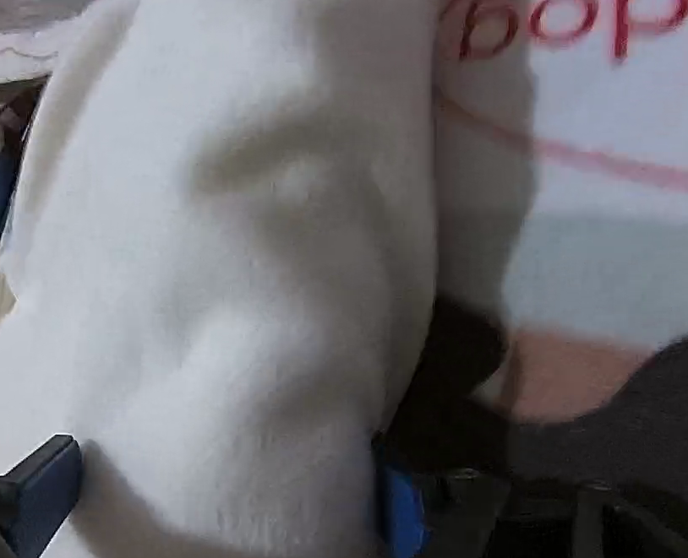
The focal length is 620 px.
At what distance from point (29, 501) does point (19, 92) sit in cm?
77.7

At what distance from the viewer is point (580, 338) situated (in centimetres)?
12.0

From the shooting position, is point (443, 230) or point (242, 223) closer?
point (242, 223)

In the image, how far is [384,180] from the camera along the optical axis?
0.420 ft

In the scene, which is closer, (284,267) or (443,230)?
(284,267)

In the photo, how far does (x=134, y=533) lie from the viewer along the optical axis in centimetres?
10.8

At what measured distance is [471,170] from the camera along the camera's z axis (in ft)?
0.488

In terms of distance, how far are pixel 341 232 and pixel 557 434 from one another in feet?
0.196

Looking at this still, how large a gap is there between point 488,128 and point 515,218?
0.025 m

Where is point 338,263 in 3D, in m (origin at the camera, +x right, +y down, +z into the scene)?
(-0.001, -0.003, 0.118)

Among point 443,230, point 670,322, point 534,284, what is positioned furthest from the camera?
point 443,230

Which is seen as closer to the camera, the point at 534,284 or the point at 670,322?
the point at 670,322

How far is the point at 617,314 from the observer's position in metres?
0.114

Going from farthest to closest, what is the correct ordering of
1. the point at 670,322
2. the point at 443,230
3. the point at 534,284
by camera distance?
the point at 443,230
the point at 534,284
the point at 670,322

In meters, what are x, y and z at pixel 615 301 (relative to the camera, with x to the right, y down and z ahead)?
(0.052, 0.004, 0.113)

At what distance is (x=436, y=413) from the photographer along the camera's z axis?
145mm

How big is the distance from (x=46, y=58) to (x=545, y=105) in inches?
24.11

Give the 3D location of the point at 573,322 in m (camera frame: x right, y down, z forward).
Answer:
(0.046, 0.008, 0.121)

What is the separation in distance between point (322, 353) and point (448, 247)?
53 millimetres

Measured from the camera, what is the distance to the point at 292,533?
103 mm

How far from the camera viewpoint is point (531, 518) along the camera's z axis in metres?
0.088

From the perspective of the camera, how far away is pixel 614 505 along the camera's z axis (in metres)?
0.087

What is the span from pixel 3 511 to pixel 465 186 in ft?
0.392
